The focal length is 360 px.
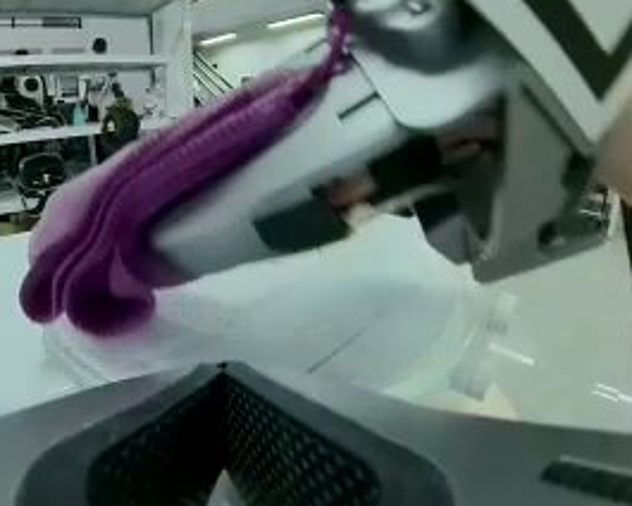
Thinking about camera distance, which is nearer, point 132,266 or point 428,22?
point 428,22

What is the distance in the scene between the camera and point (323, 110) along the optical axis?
0.117 meters

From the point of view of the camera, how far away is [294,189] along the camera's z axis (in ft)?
0.378

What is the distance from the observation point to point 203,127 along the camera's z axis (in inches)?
4.73

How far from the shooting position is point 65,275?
12.6 cm

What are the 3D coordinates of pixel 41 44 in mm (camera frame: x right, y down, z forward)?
(-5028, -3910, 4726)

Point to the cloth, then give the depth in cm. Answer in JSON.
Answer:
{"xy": [146, 211], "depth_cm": 12.7}

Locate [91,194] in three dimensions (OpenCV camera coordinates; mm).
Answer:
(-89, -22, 124)

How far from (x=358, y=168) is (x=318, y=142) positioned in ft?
0.051

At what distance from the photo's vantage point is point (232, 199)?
12.2 centimetres

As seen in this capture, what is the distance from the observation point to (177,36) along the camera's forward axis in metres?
2.076

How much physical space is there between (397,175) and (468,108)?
0.031 m

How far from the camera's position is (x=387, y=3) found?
10.6cm

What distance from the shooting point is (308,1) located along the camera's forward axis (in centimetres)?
483.6

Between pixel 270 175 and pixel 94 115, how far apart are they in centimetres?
257.9

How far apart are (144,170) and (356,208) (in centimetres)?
7.9

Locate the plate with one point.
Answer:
(409, 309)

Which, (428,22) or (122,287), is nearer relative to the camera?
(428,22)
